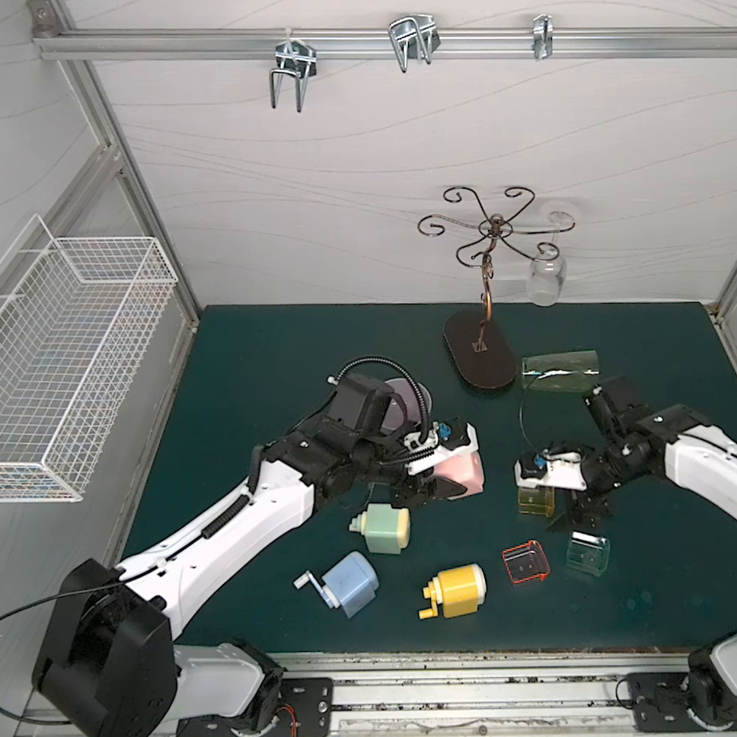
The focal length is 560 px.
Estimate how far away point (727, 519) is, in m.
0.564
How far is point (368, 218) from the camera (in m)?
1.126
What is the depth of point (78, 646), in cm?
42.2
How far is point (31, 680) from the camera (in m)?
0.435
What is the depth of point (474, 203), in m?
0.969
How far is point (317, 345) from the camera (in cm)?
119.7
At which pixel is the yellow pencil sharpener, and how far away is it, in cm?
(454, 591), 77.4 cm
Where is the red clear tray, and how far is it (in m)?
(527, 562), 0.879 m
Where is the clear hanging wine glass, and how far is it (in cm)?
(547, 273), 100.6 cm
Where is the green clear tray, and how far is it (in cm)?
(585, 550), 91.7 cm
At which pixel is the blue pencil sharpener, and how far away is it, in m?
(352, 583), 0.784 m
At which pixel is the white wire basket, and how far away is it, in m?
(27, 390), 0.699 m
